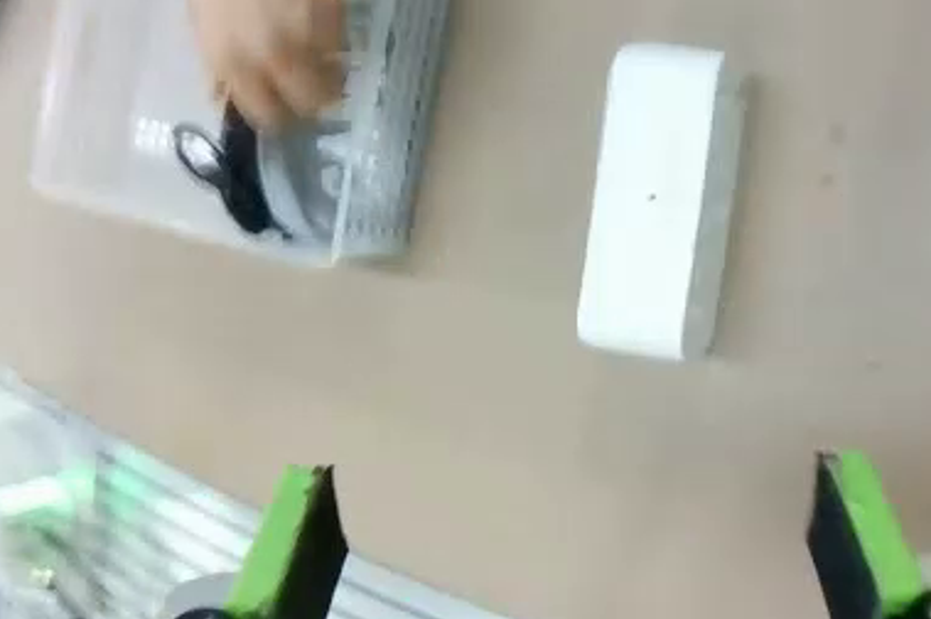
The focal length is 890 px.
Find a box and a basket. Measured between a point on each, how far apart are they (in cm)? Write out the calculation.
Box: at (662, 200), depth ≈ 36.5 cm
Basket: at (111, 79), depth ≈ 59.6 cm
Gap in the image plane ≈ 37.3 cm
Depth gap = 59.6 − 36.5 = 23.1 cm
Straight-line distance = √(gap in the image plane² + depth gap²) = √(37.3² + 23.1²) = 43.9 cm
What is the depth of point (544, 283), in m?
0.462
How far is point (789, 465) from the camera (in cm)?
40.0
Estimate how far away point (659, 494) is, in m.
0.427
